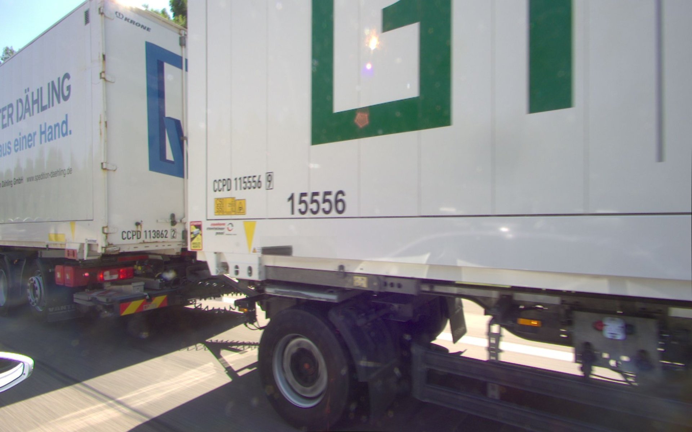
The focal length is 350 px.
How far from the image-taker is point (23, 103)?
5267 millimetres

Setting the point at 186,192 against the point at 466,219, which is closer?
the point at 466,219

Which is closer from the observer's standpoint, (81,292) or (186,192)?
(186,192)

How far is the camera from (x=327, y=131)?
2401 millimetres

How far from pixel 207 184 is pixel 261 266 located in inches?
85.9

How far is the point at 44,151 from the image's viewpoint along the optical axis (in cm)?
486

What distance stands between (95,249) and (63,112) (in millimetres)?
1864

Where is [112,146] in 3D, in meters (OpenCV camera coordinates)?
(-2.54, -0.79, 3.84)

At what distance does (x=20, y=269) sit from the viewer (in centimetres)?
544

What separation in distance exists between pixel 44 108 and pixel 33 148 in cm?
59

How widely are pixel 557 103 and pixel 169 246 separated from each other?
392 cm

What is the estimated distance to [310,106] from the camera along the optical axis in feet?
8.11

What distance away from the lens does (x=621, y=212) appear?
5.18 feet

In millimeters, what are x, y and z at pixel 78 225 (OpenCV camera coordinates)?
(-3245, 34, 4282)

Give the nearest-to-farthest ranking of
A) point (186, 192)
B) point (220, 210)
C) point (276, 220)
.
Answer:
point (276, 220), point (186, 192), point (220, 210)

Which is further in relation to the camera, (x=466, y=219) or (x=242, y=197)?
(x=242, y=197)

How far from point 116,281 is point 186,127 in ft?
6.56

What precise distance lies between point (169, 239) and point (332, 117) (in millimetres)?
2649

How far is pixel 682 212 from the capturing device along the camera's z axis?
1475mm

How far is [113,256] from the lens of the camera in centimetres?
390

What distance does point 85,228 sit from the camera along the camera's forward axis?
4215 mm

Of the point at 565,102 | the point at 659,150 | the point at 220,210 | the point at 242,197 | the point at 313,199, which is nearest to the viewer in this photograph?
the point at 659,150

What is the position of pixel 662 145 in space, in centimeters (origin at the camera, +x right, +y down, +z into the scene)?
(135, -31, 151)
